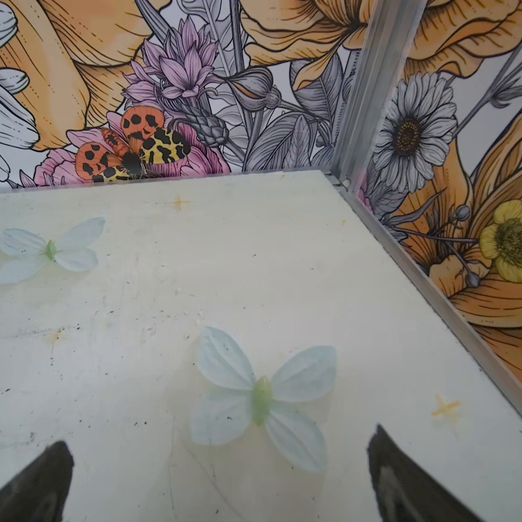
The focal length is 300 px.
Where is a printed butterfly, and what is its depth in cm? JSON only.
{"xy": [110, 162], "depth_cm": 40.7}
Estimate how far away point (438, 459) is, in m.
0.182
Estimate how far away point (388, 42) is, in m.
0.346
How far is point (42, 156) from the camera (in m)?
0.386
